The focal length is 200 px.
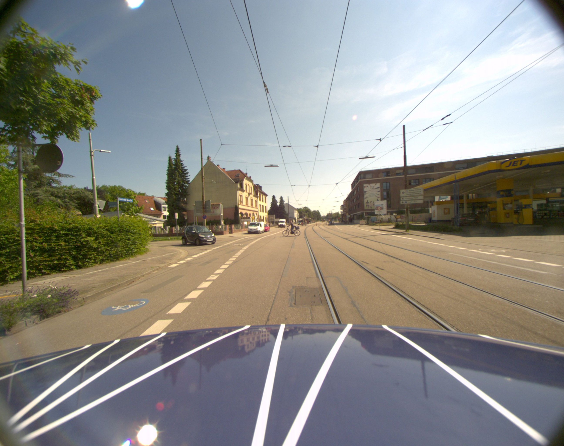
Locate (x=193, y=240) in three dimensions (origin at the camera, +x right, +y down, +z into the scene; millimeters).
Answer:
(-6863, 1179, 15240)

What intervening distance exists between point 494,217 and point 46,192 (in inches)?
3296

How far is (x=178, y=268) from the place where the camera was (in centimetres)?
805

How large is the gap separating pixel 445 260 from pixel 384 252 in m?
2.55

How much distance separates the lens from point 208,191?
4422cm

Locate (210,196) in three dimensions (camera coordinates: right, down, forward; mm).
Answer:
(-16121, -6272, 44151)

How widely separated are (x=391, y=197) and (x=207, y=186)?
55.0 meters

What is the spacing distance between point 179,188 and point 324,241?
4006 centimetres

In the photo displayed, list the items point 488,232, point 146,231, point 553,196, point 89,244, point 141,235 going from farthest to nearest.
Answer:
point 553,196
point 488,232
point 146,231
point 141,235
point 89,244

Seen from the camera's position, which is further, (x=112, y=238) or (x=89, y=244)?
(x=112, y=238)

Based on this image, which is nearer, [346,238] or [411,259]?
[411,259]

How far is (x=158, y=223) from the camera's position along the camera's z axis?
35991 mm

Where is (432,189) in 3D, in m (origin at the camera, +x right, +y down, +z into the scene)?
(18.16, -4.29, 24.05)

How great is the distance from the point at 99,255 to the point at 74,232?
55.2 inches

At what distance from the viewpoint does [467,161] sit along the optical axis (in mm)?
56891

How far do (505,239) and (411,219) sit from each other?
31122 mm

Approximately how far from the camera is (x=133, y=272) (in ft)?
24.0

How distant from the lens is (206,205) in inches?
956

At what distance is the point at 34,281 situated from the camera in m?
6.26

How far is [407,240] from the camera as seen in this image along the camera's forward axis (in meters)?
14.4

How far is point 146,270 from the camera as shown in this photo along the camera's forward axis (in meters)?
7.66

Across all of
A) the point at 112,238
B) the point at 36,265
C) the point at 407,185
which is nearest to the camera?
the point at 36,265

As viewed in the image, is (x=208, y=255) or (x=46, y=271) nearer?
(x=46, y=271)
